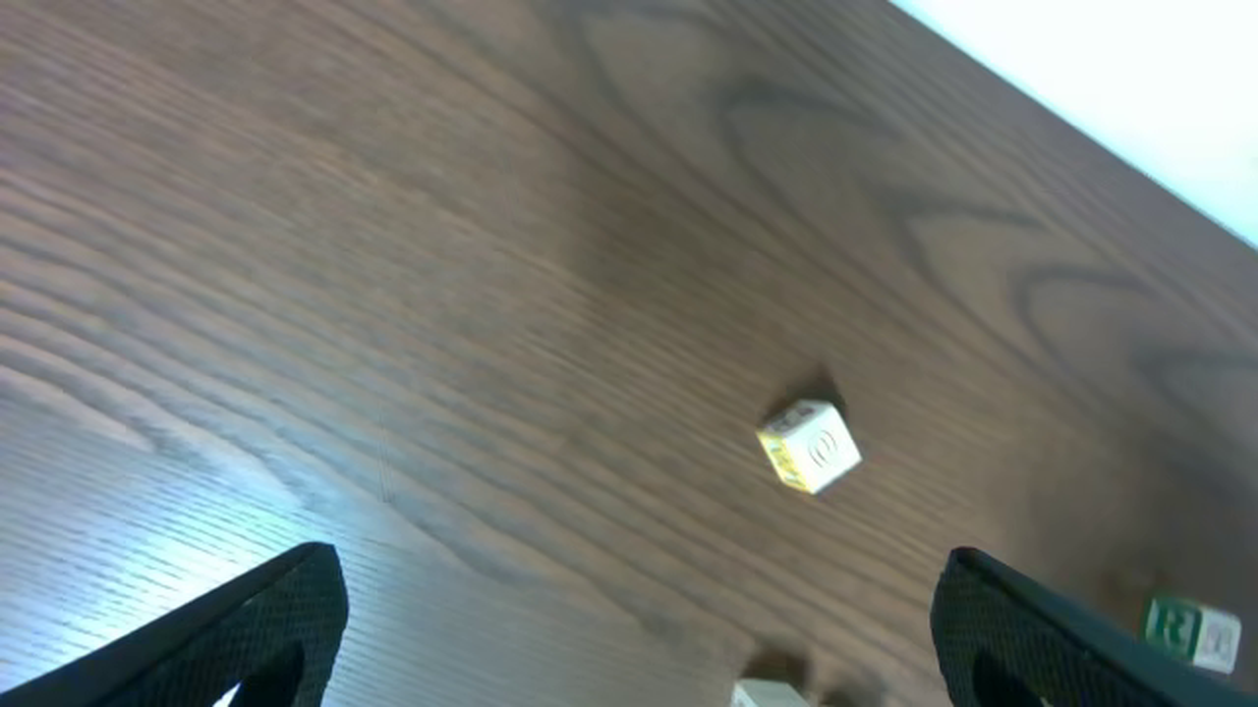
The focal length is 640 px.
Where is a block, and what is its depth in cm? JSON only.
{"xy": [806, 438], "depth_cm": 29.2}
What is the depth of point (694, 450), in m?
0.310
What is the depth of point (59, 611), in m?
0.245
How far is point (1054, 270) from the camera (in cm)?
36.6
